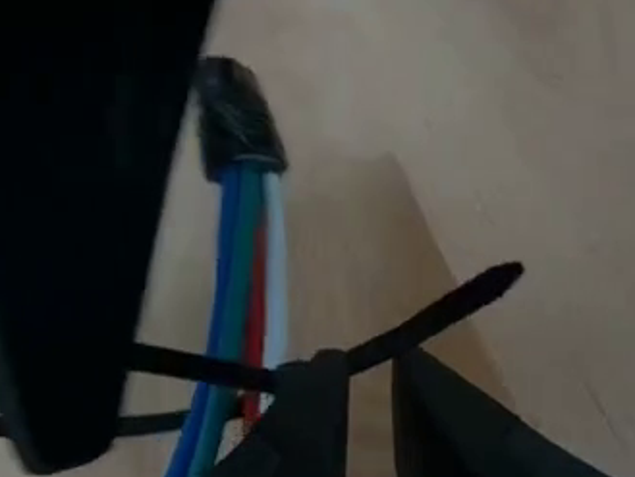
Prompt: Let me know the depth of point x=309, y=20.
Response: 0.238 m

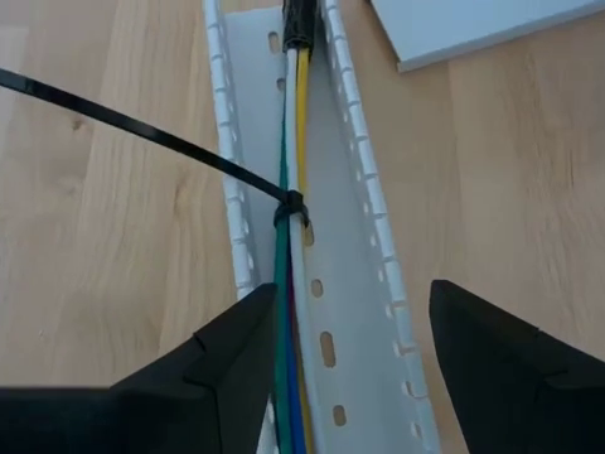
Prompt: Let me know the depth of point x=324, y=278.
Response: 0.169 m

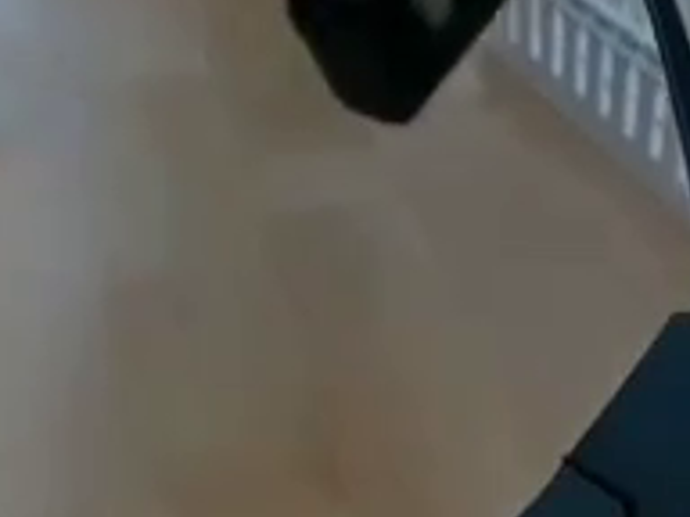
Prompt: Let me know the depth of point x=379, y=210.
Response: 0.355 m

